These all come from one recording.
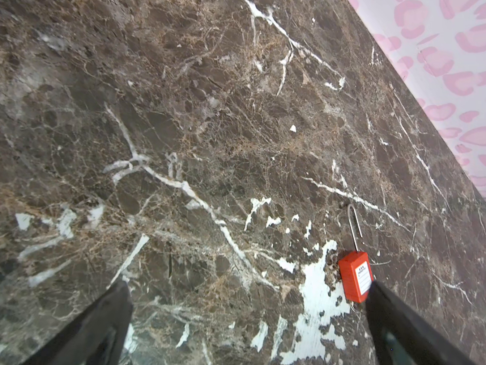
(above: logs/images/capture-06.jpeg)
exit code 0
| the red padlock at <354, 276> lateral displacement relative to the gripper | Right 138 mm. |
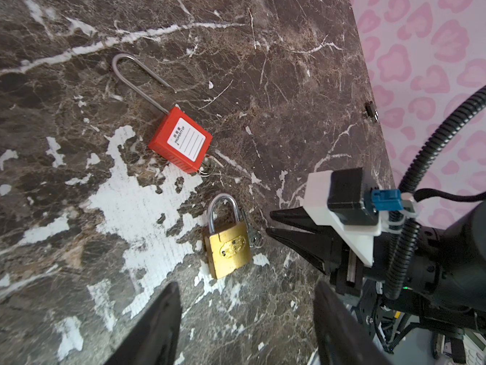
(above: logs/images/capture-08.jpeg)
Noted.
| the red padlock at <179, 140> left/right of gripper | Left. |
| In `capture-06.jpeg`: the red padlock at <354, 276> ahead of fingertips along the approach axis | 143 mm. |
